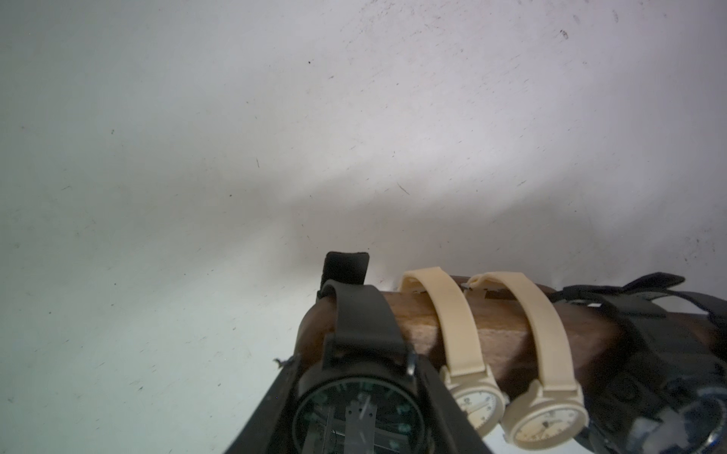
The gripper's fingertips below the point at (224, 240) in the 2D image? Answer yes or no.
Yes.
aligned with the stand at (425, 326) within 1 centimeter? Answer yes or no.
no
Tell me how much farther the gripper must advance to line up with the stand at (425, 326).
That'd be 1.0 centimeters.
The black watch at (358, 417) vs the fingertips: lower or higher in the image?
The black watch at (358, 417) is lower in the image.
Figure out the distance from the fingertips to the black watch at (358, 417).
The fingertips are 2.0 centimeters from the black watch at (358, 417).
